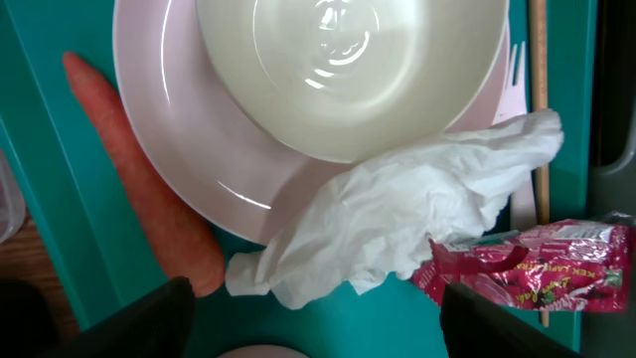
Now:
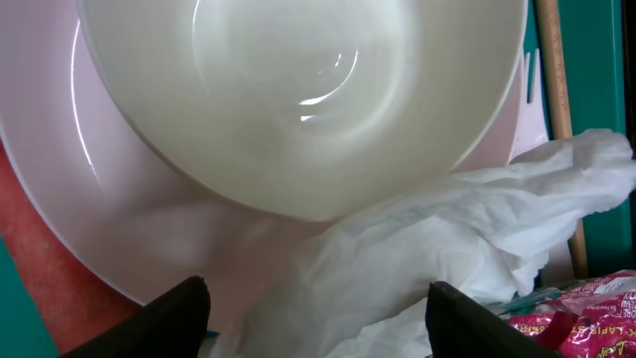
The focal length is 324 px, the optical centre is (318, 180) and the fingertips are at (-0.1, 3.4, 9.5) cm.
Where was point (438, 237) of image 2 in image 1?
[429, 180]
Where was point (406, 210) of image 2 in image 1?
[407, 156]
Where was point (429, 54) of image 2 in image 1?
[435, 43]
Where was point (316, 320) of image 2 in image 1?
[343, 227]
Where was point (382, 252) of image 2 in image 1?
[390, 184]
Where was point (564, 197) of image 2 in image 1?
[512, 152]
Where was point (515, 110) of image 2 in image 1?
[498, 89]
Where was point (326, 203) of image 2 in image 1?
[350, 150]
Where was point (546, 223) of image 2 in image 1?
[503, 172]
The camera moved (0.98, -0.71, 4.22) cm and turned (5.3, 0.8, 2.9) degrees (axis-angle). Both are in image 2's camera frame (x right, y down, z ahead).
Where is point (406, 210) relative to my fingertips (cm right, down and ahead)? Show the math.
Match in image 1: (407, 156)
Lens distortion: small
Without the rotation = (407, 156) rotated by (-5.3, -0.8, -2.9) degrees = (401, 182)
Disparity in y = 182 − 210 = -28 px
Pixels from centre = 182 − 180 = 2 px
Depth = (focal length × move down − pixels from centre × move ahead) ÷ disparity = (324 × (-0.71) − 2 × 4.22) ÷ (-28) = (-230.04 − 8.44) ÷ (-28) = -238.48 ÷ (-28) = 8.5 cm
Right of the camera = (x − centre x) × depth ÷ focal length = (406 − 318) × 8.5 ÷ 324 = 2.3 cm
Down from the camera = (y − centre y) × depth ÷ focal length = (210 − 180) × 8.5 ÷ 324 = 0.8 cm
From the fingertips = (right, down, depth) − fingertips = (2.3, 0.8, 8.5) − (-0.1, 3.4, 9.5) = (2.4, -2.6, -1.0) cm
Is that point where the fingertips would close? no
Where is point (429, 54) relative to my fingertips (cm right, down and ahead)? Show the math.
Match in image 1: (435, 43)
Lens distortion: small
Without the rotation = (435, 43) rotated by (-5.3, -0.8, -2.9) degrees = (420, 72)
Disparity in y = 72 − 54 = 18 px
Pixels from centre = 72 − 180 = -108 px
Depth = (focal length × move down − pixels from centre × move ahead) ÷ disparity = (324 × (-0.71) − (-108) × 4.22) ÷ 18 = (-230.04 − (-455.76)) ÷ 18 = 225.72 ÷ 18 = 12.5 cm
Right of the camera = (x − centre x) × depth ÷ focal length = (429 − 318) × 12.5 ÷ 324 = 4.3 cm
Down from the camera = (y − centre y) × depth ÷ focal length = (54 − 180) × 12.5 ÷ 324 = -4.9 cm
From the fingertips = (right, down, depth) − fingertips = (4.3, -4.9, 12.5) − (-0.1, 3.4, 9.5) = (4.4, -8.3, 3.0) cm
Is that point where the fingertips would close? no
